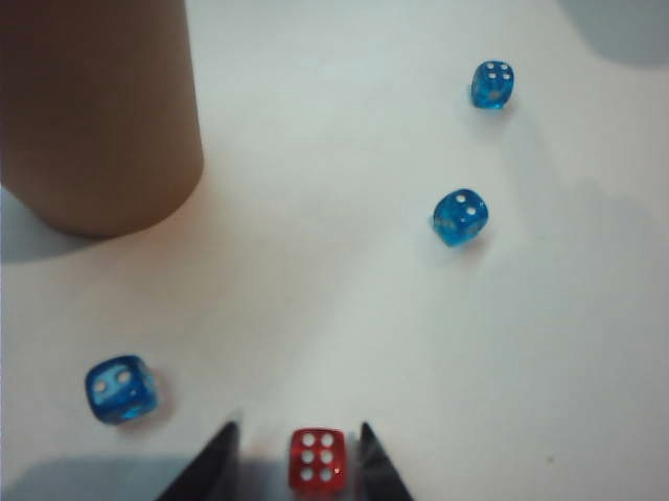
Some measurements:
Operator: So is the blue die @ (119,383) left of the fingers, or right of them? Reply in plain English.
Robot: Compared with the jaws, the blue die @ (119,383) is off to the left.
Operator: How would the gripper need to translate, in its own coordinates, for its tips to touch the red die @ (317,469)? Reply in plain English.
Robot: To touch the red die @ (317,469), the robot must shift its gripper 4 millimeters to the right, 8 millimeters down and 1 millimeter back.
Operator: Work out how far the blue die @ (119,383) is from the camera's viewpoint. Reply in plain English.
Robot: In camera coordinates, the blue die @ (119,383) has a depth of 103 millimeters.
